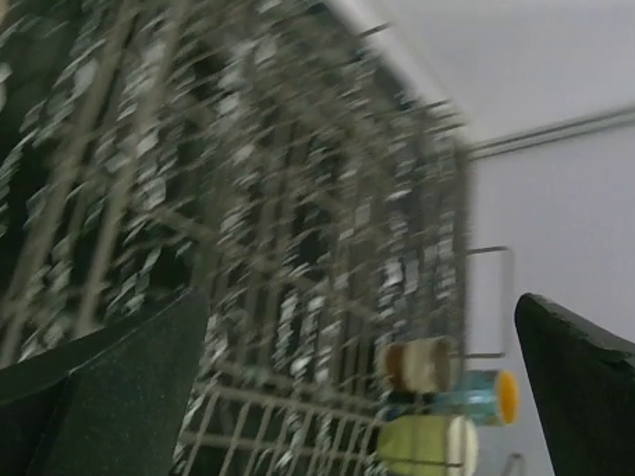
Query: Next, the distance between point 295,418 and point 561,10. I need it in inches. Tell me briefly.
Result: Roughly 27.8 inches.
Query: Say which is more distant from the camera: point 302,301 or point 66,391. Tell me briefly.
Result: Point 302,301, it's more distant.
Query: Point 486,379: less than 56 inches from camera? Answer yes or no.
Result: yes
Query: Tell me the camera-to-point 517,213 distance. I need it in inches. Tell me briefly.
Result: Somewhere near 41.5 inches.
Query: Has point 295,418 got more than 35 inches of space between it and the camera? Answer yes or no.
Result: no
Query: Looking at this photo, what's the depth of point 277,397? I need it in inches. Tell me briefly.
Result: Depth: 23.5 inches.
